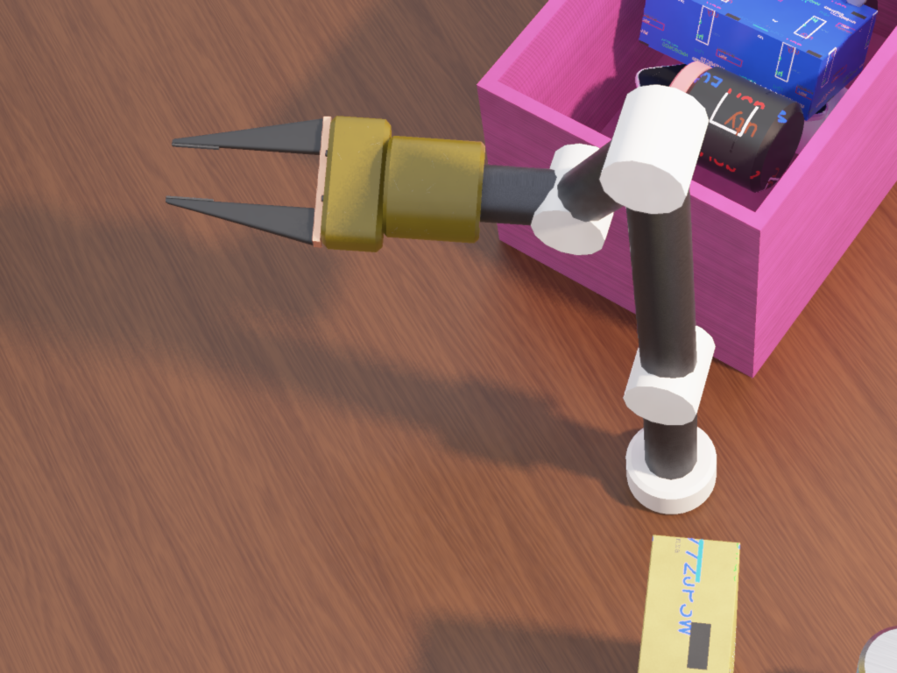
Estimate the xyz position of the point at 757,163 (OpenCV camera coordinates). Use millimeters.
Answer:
(244, -137, 1594)

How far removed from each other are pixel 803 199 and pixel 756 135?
0.237 feet

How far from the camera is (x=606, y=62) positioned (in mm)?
1758

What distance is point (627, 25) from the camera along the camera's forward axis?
69.20 inches

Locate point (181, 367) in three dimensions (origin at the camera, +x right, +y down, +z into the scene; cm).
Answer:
(-23.1, 2.7, 174.4)

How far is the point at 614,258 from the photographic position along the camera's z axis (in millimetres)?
1672

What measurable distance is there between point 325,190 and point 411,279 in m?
0.331

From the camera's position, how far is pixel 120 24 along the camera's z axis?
195.3 cm

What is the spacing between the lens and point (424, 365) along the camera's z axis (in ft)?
5.643

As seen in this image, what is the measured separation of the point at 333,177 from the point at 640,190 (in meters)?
0.279

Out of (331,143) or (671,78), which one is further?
(671,78)

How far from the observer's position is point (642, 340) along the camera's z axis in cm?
143.8

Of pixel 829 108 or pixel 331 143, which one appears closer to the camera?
pixel 331 143

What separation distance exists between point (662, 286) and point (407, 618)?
0.395 m

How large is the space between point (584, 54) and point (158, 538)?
0.540 meters

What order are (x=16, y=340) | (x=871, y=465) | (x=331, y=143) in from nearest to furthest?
1. (x=331, y=143)
2. (x=871, y=465)
3. (x=16, y=340)

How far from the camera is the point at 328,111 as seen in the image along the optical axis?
187.2 cm

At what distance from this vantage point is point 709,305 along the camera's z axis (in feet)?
5.350

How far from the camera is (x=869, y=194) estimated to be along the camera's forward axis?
1.711 m

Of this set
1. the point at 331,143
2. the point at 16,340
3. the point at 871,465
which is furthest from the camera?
the point at 16,340

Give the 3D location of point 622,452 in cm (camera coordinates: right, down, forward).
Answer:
(14.3, 9.5, 165.8)

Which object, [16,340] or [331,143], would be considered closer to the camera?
[331,143]

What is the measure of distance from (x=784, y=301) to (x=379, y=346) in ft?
1.137
